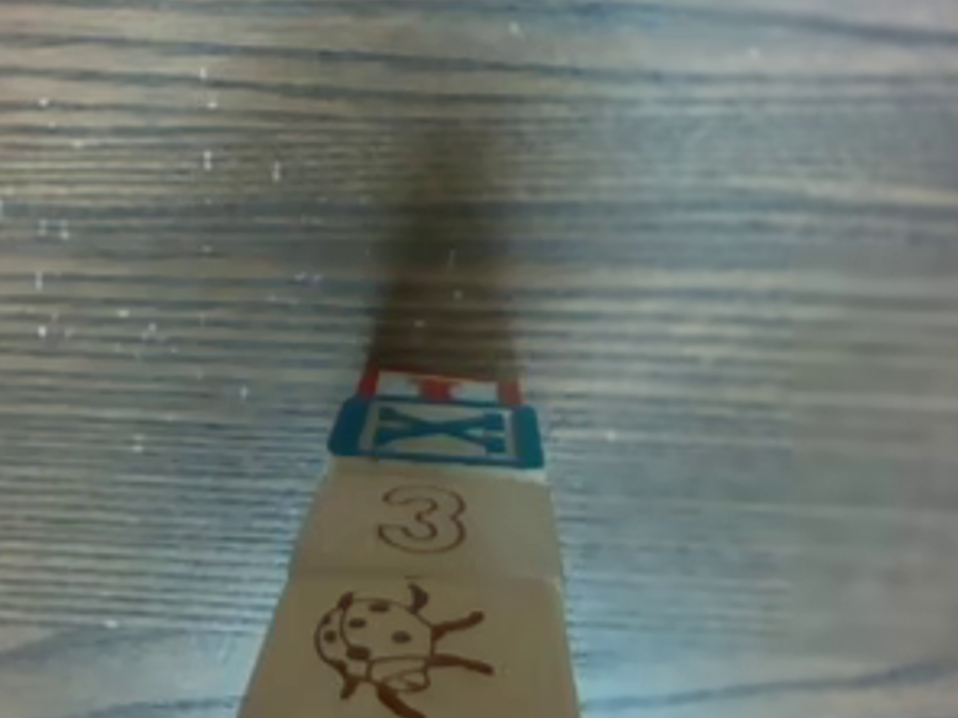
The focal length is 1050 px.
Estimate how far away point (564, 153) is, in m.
0.187
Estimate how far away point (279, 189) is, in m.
0.194
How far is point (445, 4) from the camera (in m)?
0.181
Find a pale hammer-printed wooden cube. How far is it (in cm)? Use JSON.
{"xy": [402, 519], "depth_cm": 13.1}
